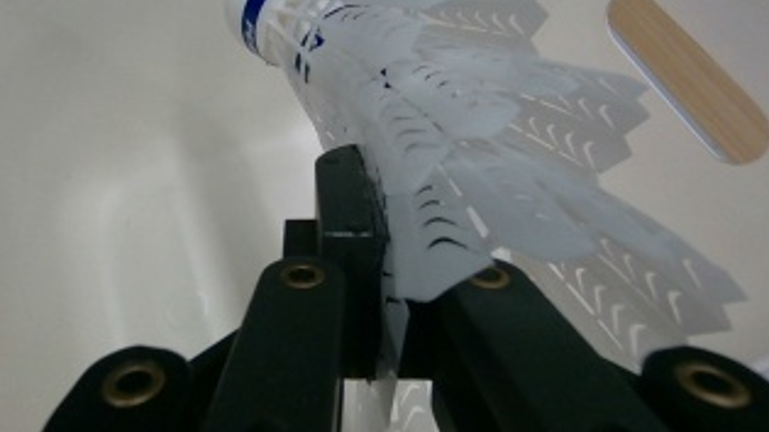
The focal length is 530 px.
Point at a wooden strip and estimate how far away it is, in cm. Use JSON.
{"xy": [714, 103], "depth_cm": 19.5}
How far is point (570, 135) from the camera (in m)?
0.118
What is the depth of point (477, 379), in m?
0.058
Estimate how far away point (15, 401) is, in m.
0.146
